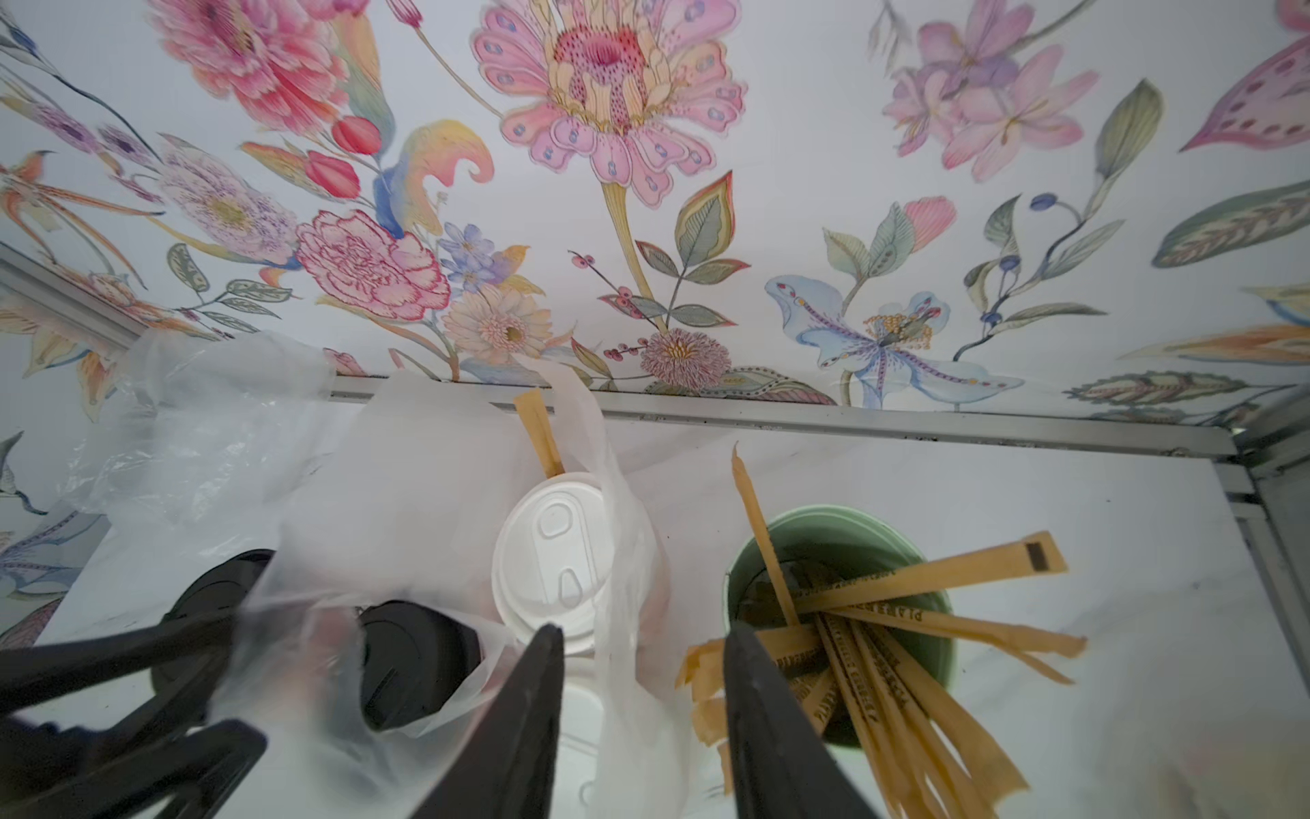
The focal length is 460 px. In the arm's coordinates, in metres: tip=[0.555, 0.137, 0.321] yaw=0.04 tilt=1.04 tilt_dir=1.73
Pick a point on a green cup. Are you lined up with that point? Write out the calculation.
Green cup: at (834, 536)
Going straight down, the gripper lands at: (694, 678)
Offset right in the image ~ 0.076 m
Offset up in the image ~ 0.068 m
Image right, in the arm's axes = (cos(yaw), sin(yaw)) = (cos(0.04), sin(0.04)) = (0.999, 0.040)
Image up, in the arm's axes = (-sin(yaw), cos(yaw)) = (-0.040, 0.999)
Move = offset right * image right + offset up * image up = 0.076 * (0.999, 0.040) + 0.068 * (-0.040, 0.999) = (0.073, 0.071) m
Goal = tip + move = (0.555, 0.137) + (0.073, 0.071) = (0.628, 0.208) m
Length of the move = sqrt(0.073**2 + 0.071**2) = 0.102 m
Lined up (within 0.02 m)? 0.102 >= 0.02, so no
